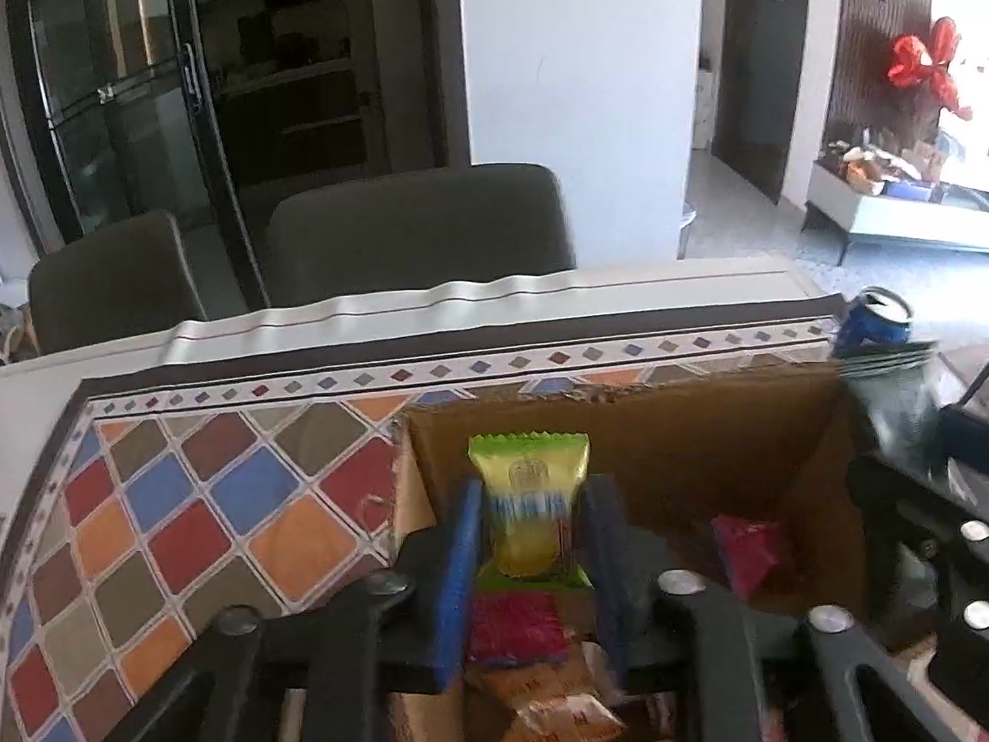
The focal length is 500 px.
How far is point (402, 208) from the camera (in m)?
0.547
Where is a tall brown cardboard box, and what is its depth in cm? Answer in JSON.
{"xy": [760, 442], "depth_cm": 24.8}
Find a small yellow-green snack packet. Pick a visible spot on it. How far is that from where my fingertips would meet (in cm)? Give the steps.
Where the fingertips would meet: at (530, 492), depth ≈ 13.1 cm
Small yellow-green snack packet: at (534, 475), depth ≈ 12.0 cm
Forward = object depth - fingertip depth = 12.0 - 13.1 = -1.1 cm
Right of the fingertips ≈ 0.1 cm
Down from the fingertips ≈ -0.7 cm
Straight-line distance = sqrt(forward^2 + right^2 + down^2) = sqrt((-1.1)^2 + 0.1^2 + (-0.7)^2) = 1.3 cm
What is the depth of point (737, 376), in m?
0.218
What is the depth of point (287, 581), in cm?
29.0
